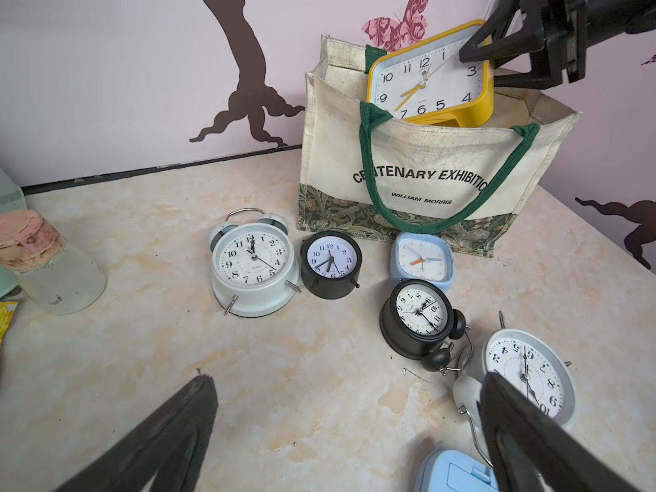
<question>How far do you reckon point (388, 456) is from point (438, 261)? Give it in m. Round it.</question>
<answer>roughly 0.25 m</answer>
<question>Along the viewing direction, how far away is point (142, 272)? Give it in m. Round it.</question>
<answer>roughly 0.39 m</answer>
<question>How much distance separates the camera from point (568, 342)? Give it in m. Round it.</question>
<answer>roughly 0.38 m</answer>
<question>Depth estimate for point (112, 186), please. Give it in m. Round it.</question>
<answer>roughly 0.48 m</answer>
